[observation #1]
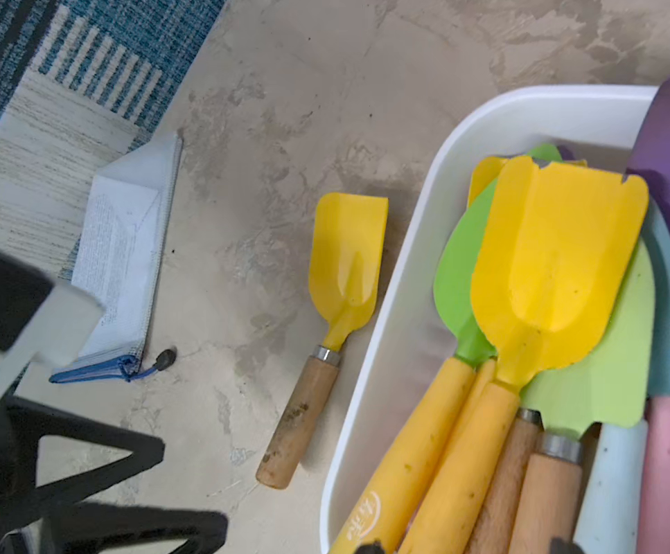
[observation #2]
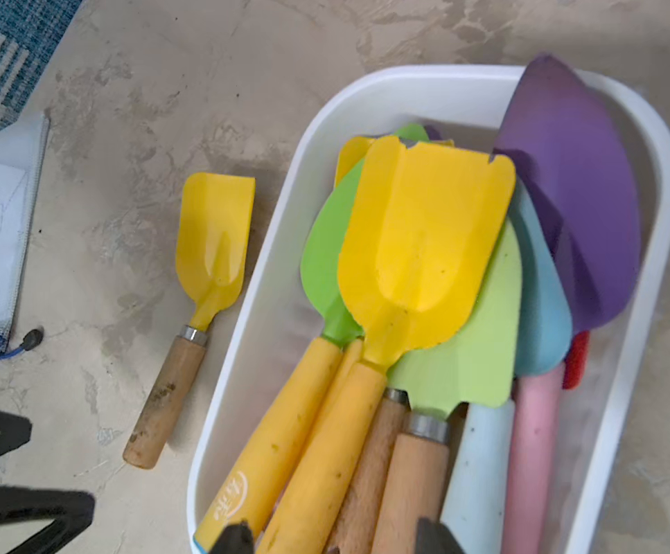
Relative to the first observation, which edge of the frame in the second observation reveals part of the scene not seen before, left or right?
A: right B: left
A
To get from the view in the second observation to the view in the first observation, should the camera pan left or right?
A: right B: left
B
